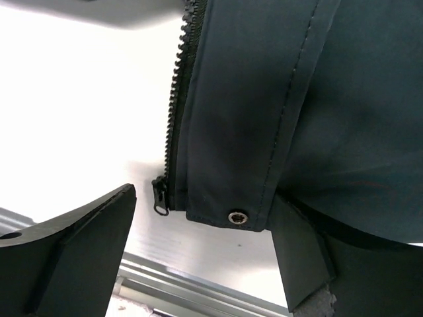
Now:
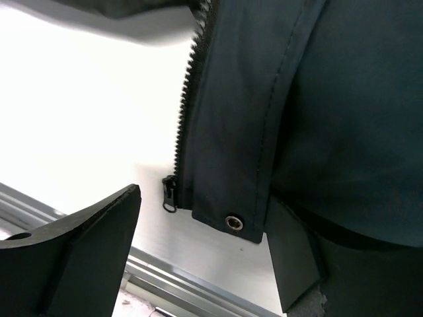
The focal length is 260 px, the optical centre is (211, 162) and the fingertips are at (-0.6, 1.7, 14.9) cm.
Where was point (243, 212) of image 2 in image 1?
[248, 206]
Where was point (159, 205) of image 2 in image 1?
[150, 207]
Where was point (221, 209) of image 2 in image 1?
[223, 207]
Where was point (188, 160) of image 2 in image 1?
[181, 160]
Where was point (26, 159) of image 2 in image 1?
out of view
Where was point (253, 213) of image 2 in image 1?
[259, 205]
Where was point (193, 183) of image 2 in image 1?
[187, 184]
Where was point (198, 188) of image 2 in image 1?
[193, 188]
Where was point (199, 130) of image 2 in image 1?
[192, 128]
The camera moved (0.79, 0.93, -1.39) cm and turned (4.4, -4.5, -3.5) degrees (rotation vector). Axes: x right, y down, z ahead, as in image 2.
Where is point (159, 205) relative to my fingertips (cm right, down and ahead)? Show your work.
Same point in image 1: (150, 207)
Lens distortion: small
Without the rotation = (150, 207) rotated by (-4.4, 4.5, 3.5) degrees = (167, 224)
Shift in y = 224 - 205 = 19 px
Pixels from centre = 224 - 162 = 62 px
Depth = (focal length · move down - pixels from centre · move ahead) / shift = (260 · 0.93 - 62 · (-1.39)) / 19 = (241.8 - (-86.18)) / 19 = 327.98 / 19 = 17.3 cm
Right of the camera = (x - centre x) · depth / focal length = (159 - 211) · 17.3 / 260 = -3.5 cm
Down from the camera = (y - centre y) · depth / focal length = (205 - 162) · 17.3 / 260 = 2.9 cm
From the fingertips = (right, down, depth) - fingertips = (-3.5, 2.9, 17.3) - (-0.6, 1.7, 14.9) = (-2.9, 1.2, 2.4) cm
Between the fingers? no
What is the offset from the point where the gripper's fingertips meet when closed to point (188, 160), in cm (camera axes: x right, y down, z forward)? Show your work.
Same point in image 1: (181, 160)
Lens distortion: small
Without the rotation = (181, 160) rotated by (-4.4, 4.5, 3.5) degrees = (201, 179)
Shift in y = 179 - 160 = 19 px
Pixels from centre = 179 - 162 = 17 px
Depth = (focal length · move down - pixels from centre · move ahead) / shift = (260 · 0.93 - 17 · (-1.39)) / 19 = (241.8 - (-23.63)) / 19 = 265.43 / 19 = 14.0 cm
Right of the camera = (x - centre x) · depth / focal length = (188 - 211) · 14.0 / 260 = -1.2 cm
Down from the camera = (y - centre y) · depth / focal length = (160 - 162) · 14.0 / 260 = -0.1 cm
From the fingertips = (right, down, depth) - fingertips = (-1.2, -0.1, 14.0) - (-0.6, 1.7, 14.9) = (-0.6, -1.8, -0.9) cm
Between the fingers? no
